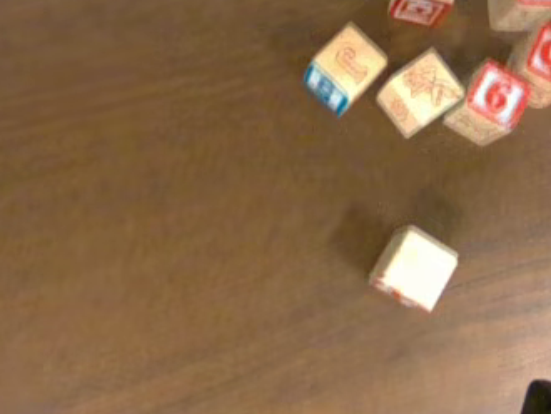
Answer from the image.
**Would you mind estimating how wide the neighbour block at (421, 90) is?**
40 mm

